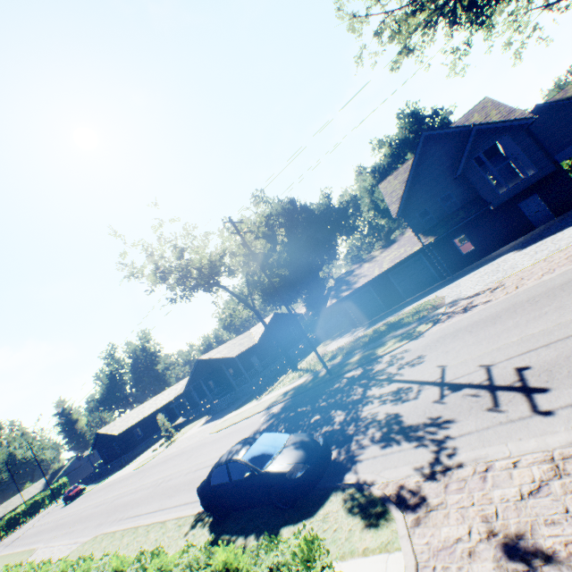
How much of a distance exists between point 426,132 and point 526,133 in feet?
21.4

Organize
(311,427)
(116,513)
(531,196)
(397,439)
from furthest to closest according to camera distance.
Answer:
(531,196) → (116,513) → (311,427) → (397,439)

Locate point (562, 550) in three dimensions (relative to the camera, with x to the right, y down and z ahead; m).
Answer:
(3.27, 3.12, 3.38)

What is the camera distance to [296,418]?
46.4 feet

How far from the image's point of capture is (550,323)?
8148mm

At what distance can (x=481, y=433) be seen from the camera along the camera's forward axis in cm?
589

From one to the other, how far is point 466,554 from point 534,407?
128 inches

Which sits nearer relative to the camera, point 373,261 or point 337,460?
point 337,460

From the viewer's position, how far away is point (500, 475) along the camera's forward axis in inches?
188

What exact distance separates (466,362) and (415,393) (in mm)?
1876

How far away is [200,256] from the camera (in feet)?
88.8

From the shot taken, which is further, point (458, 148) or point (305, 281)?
point (305, 281)

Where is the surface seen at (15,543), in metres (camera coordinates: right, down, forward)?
(-33.12, 31.58, 35.03)

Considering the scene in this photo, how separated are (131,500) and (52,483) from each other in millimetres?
73394

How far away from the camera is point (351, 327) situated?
32.3m

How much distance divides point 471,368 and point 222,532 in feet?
28.5

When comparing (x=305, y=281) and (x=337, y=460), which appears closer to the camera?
(x=337, y=460)

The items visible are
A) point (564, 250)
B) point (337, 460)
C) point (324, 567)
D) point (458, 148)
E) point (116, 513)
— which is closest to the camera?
point (324, 567)

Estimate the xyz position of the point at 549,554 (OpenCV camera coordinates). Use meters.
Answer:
(3.14, 3.21, 3.41)

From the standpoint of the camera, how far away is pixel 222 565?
3842 millimetres

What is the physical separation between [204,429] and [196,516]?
1946 cm

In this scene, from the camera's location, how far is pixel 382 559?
4.57 meters

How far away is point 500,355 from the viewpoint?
823 centimetres
